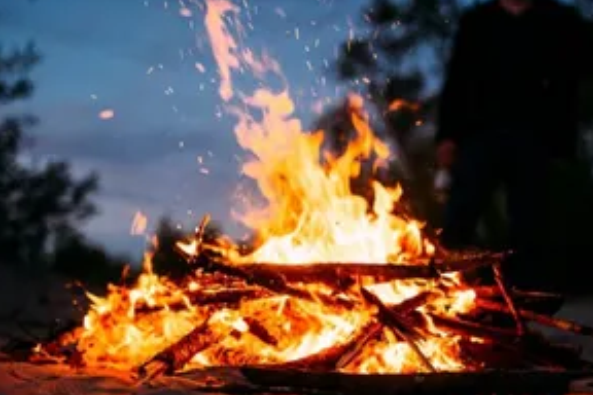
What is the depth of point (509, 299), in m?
3.569
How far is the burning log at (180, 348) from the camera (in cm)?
341.8
